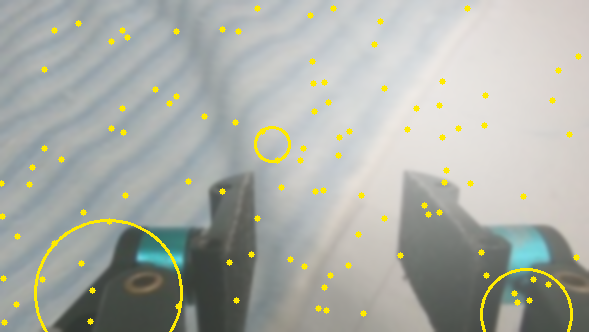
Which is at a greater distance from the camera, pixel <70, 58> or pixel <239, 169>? Pixel <70, 58> is further away.
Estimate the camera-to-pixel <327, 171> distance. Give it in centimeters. Maybe 15.9 centimetres.
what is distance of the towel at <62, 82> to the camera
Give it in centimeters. Depth: 19.8 centimetres.
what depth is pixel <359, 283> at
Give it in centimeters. Roughly 13.2 centimetres from the viewpoint.
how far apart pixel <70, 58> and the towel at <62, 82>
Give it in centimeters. Estimated: 1.8 centimetres.
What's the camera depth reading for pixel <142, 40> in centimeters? Maybe 21.5 centimetres.
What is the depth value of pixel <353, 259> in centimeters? Pixel <353, 259> sits about 13.7 centimetres away.
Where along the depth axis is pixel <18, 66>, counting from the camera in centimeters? Looks like 20.7 centimetres.
